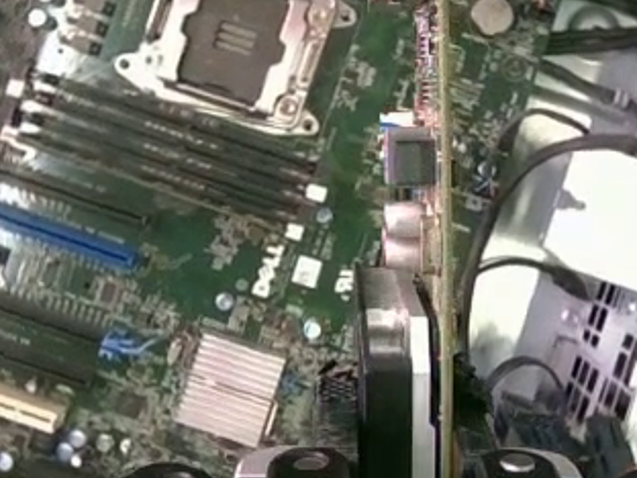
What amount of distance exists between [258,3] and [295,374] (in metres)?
0.18

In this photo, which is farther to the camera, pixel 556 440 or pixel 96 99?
pixel 96 99

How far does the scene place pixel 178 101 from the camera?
1.263 feet

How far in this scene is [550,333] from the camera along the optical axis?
401 mm

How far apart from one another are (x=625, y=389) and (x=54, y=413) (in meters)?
0.25

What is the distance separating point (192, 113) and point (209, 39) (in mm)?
36

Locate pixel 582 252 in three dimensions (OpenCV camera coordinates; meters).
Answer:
(0.102, 0.005, 0.305)

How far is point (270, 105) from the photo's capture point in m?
0.38

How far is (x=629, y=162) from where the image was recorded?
0.30 meters

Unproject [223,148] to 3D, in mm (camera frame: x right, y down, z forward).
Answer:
(-45, -44, 385)

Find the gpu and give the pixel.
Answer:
(405, 174)

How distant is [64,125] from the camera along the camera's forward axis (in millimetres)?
388

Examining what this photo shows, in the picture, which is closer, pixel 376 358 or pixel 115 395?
pixel 376 358

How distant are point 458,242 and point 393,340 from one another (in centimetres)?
25.8

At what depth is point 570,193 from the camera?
30.3 centimetres

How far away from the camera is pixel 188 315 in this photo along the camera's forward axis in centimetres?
39.4

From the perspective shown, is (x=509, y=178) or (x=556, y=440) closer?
(x=556, y=440)

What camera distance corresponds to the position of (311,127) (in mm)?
384
